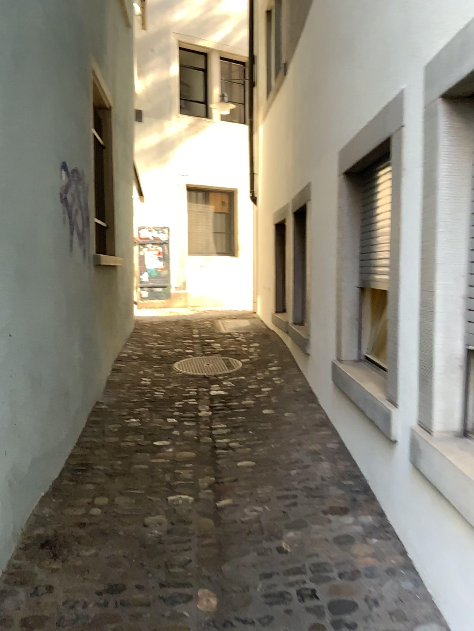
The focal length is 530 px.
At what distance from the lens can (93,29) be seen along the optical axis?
455cm

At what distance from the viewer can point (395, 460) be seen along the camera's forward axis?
2137 millimetres

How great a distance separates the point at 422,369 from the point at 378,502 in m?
0.86

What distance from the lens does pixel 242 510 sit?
251 centimetres

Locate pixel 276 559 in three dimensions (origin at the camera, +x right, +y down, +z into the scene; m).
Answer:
(0.16, 1.00, 2.13)

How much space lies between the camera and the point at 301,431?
345cm

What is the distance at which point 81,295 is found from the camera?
12.3 ft

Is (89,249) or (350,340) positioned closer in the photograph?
(350,340)

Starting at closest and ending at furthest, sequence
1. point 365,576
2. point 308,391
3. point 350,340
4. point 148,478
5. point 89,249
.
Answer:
point 365,576 → point 148,478 → point 350,340 → point 89,249 → point 308,391

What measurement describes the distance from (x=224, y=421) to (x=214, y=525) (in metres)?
1.30

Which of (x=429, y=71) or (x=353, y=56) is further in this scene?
(x=353, y=56)

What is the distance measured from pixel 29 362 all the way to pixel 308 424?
1.90 m

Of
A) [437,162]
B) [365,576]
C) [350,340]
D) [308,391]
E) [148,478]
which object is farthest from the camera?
[308,391]

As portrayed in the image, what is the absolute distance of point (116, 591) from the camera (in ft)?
6.37

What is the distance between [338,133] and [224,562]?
8.07ft

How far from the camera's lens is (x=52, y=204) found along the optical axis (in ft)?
9.51

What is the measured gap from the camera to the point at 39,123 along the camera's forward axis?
102 inches

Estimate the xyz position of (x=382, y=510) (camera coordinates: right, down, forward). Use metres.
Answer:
(0.67, 0.91, 2.43)

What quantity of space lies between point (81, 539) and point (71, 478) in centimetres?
58

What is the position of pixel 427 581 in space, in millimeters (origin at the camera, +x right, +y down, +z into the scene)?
(689, 979, 1924)

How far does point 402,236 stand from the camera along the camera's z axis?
2092 mm

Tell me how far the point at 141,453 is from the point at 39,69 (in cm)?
214

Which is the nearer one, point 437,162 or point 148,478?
point 437,162
